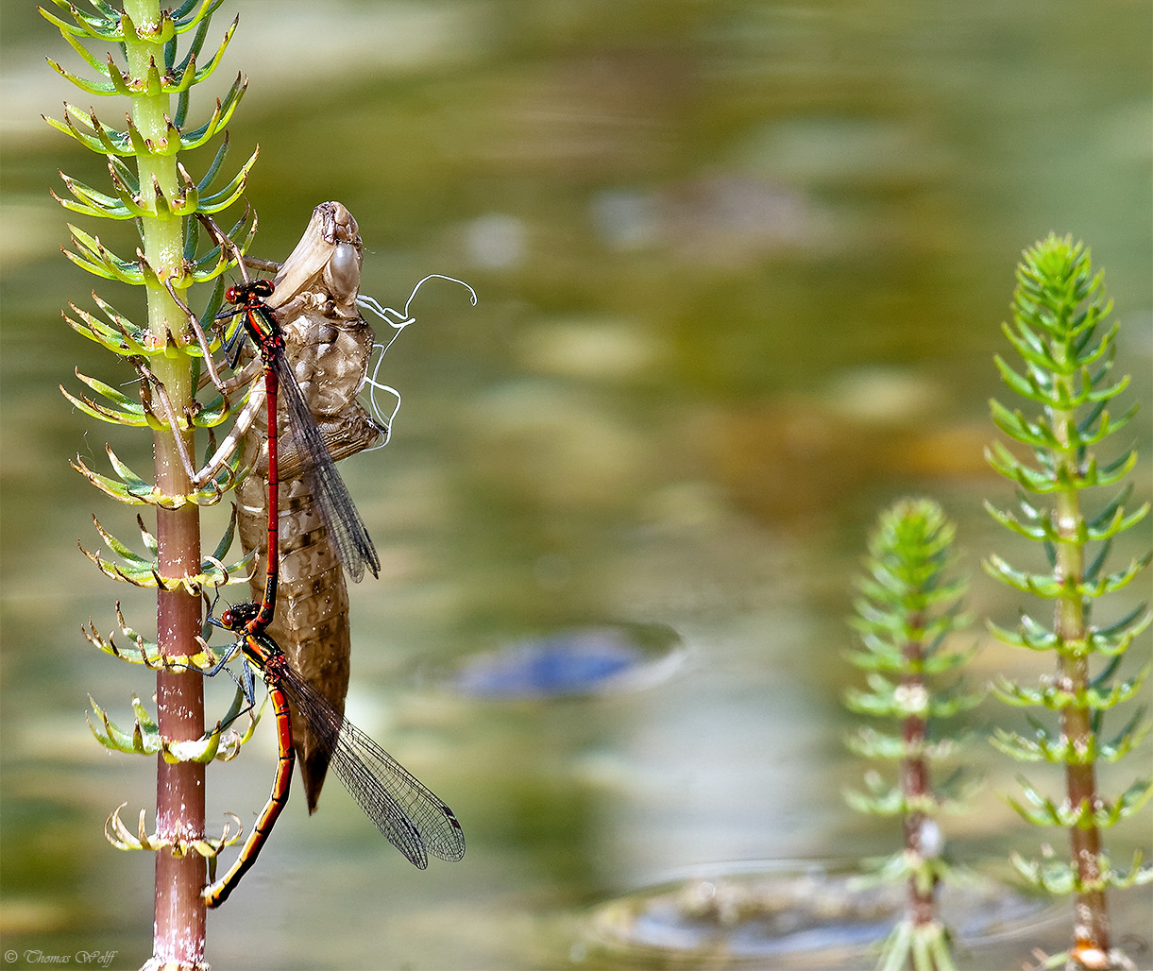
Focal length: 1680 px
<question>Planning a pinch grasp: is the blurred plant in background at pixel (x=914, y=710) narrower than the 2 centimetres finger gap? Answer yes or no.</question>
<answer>Yes.</answer>
